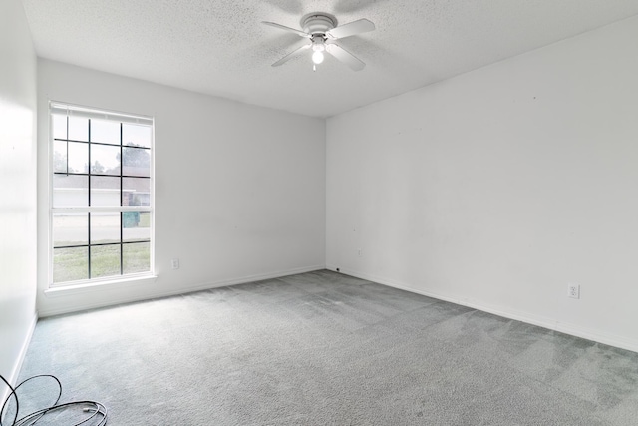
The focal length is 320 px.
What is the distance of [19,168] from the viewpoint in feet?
7.25

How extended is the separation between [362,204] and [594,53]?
2.92m

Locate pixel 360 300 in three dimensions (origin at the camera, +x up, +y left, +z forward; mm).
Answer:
(-1011, -477, 3691)

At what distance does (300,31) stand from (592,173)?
8.62 feet

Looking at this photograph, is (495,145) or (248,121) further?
(248,121)

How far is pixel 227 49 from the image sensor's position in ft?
9.53

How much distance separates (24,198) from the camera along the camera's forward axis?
2.42m

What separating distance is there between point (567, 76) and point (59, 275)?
5189 millimetres

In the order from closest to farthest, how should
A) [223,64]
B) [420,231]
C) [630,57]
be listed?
[630,57]
[223,64]
[420,231]

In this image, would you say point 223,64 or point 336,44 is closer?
point 336,44

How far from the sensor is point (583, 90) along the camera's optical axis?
2.68 m

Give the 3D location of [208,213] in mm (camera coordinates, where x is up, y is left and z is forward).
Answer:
(0, 1433, 4168)

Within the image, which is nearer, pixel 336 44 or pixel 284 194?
pixel 336 44

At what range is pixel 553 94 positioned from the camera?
284 cm

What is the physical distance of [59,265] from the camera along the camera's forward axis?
331 centimetres

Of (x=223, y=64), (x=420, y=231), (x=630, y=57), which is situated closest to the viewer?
(x=630, y=57)

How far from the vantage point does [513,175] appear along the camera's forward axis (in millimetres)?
3109

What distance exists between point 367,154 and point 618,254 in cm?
295

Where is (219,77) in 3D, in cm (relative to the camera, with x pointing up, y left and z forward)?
(150, 110, 355)

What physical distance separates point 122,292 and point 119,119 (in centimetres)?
192

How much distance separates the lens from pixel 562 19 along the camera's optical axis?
2449mm

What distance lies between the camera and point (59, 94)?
3.19 meters

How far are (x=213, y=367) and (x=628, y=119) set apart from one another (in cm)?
360
